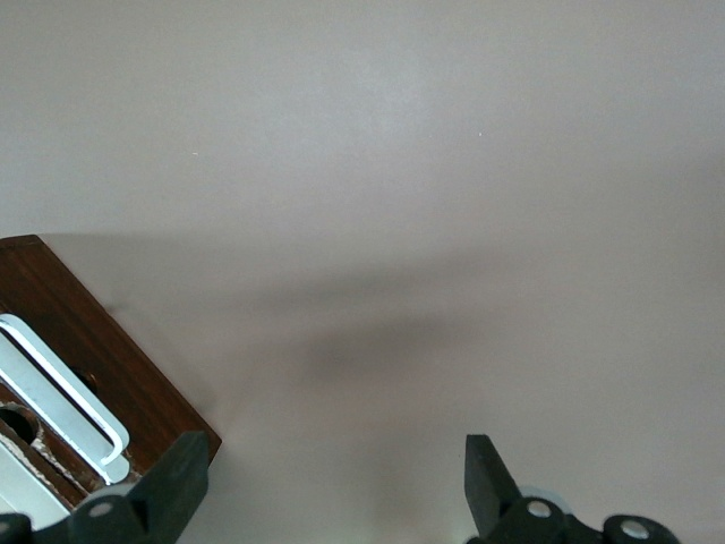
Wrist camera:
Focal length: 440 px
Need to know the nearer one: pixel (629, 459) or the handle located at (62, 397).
The handle located at (62, 397).

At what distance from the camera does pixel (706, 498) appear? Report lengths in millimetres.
Roughly 633 mm.

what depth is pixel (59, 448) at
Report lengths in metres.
Roughly 0.390 m.

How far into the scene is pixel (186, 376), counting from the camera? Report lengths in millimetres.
Roughly 582 mm.

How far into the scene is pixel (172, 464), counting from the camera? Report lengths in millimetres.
Roughly 125 mm.

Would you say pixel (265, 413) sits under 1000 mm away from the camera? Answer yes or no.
Yes.

